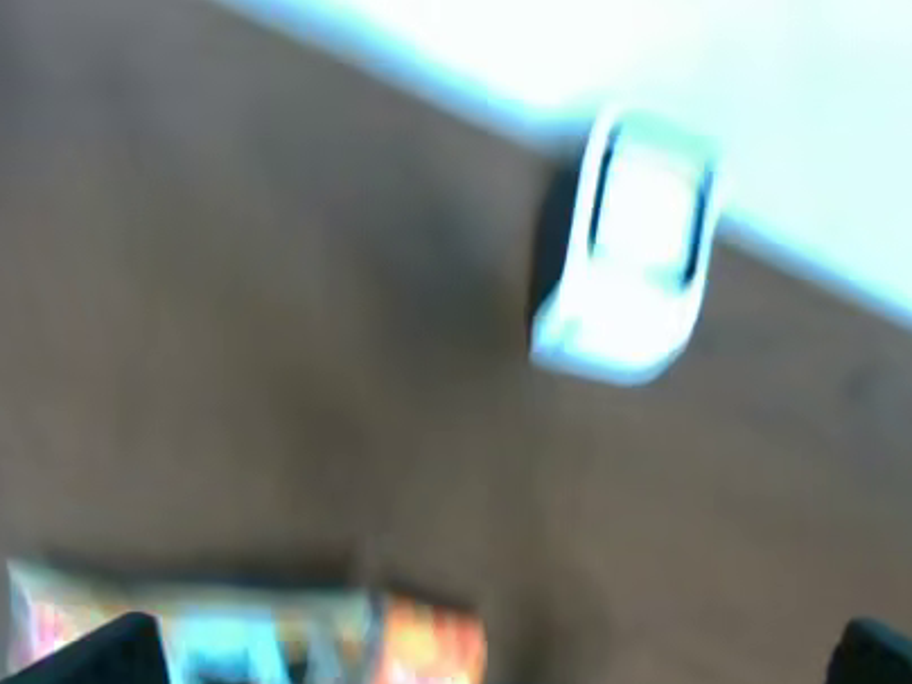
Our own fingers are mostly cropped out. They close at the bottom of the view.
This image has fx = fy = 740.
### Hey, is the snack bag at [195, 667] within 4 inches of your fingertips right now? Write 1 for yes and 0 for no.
0

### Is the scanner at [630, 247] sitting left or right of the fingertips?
right

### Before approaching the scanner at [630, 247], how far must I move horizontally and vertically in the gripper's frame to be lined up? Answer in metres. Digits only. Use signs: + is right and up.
(0.076, -0.032)

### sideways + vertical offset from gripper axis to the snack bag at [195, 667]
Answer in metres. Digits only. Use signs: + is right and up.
(-0.112, -0.139)

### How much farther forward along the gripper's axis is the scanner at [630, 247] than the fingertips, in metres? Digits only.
0.335

